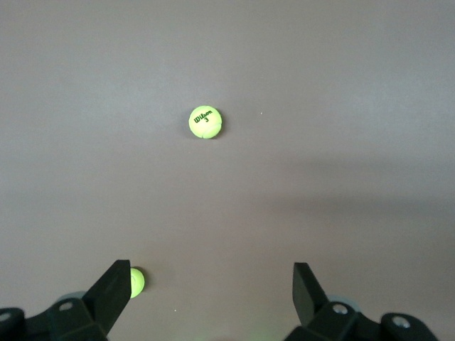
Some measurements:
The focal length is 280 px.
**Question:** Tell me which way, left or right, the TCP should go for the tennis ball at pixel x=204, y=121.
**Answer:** left

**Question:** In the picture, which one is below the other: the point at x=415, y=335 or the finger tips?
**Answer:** the point at x=415, y=335

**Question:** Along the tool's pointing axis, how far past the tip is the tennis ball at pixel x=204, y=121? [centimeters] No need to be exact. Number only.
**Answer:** 41

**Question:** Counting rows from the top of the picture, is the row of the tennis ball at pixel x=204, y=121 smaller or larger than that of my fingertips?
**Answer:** smaller

